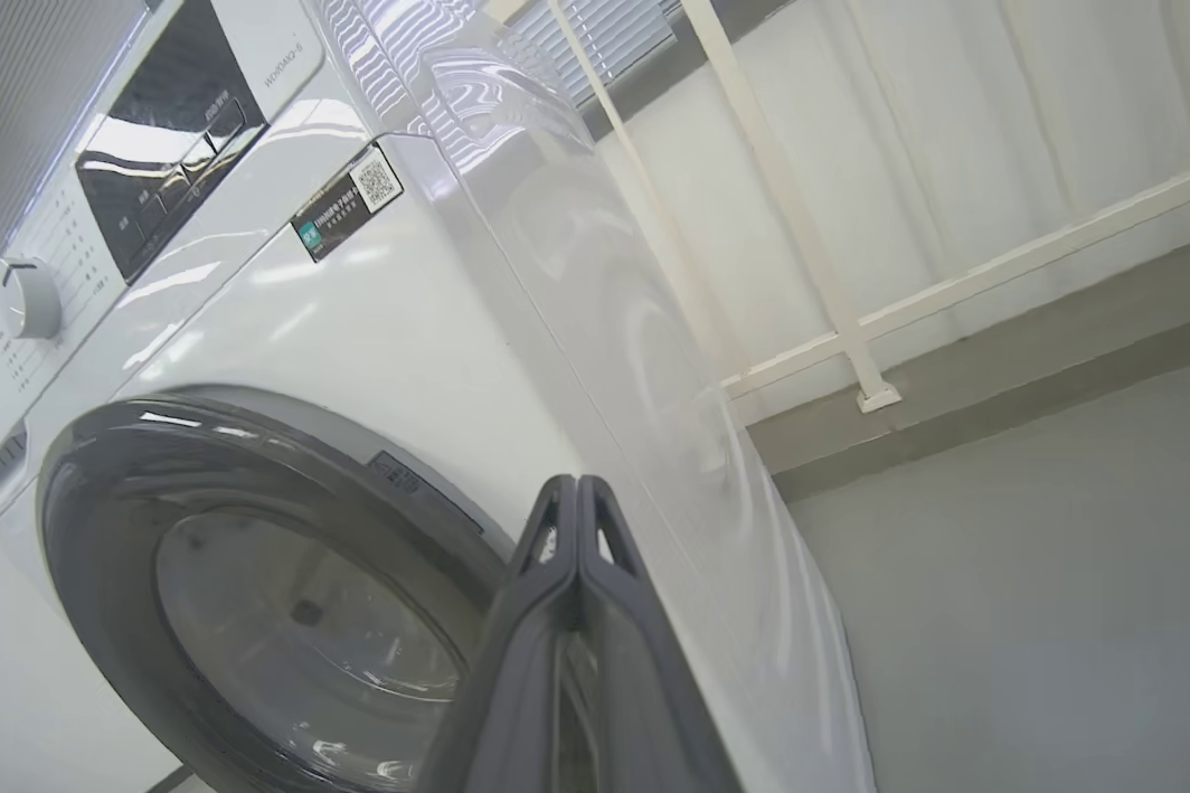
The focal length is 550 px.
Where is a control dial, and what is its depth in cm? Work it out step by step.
Pixel: (21, 283)
Opposite edges: (24, 260), (24, 338)
Apparent size = 338 − 260 = 78 px
Physical size ≈ 4.6 cm
Depth = focal length × physical size / apparent size = 550 × 4.6 / 78 = 32.4 cm
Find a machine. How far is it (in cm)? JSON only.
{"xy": [324, 326], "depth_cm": 26.4}
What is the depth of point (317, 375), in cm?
27.5
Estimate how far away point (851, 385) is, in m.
1.05
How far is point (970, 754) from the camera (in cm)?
51.7
